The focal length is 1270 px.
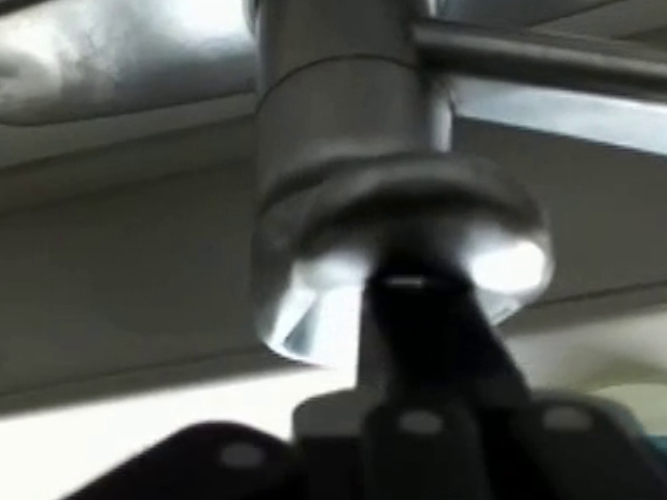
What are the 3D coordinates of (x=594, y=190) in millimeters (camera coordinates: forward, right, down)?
(374, 73, -17)

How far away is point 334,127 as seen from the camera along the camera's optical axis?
29.4 centimetres

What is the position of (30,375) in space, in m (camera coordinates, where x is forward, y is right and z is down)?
(0.384, -0.093, 0.039)

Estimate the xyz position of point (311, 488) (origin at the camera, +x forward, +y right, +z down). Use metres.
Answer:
(0.125, -0.002, 0.023)

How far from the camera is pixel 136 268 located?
15.73 inches

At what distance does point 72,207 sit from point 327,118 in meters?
0.152

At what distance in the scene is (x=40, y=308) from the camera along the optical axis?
399mm

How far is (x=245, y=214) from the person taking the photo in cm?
40.2

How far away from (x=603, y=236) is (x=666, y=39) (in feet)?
0.218

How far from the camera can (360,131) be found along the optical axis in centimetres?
29.2

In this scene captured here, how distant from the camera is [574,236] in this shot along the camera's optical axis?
367mm

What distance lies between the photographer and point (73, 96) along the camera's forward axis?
1.251 ft

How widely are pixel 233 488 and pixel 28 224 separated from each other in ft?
1.057

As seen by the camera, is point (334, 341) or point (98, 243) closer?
point (334, 341)

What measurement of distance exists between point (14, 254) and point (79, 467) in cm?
7.4

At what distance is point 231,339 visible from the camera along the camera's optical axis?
1.230 feet

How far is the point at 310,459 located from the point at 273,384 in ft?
0.792

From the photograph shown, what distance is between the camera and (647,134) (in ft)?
0.944

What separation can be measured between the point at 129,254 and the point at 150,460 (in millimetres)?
290
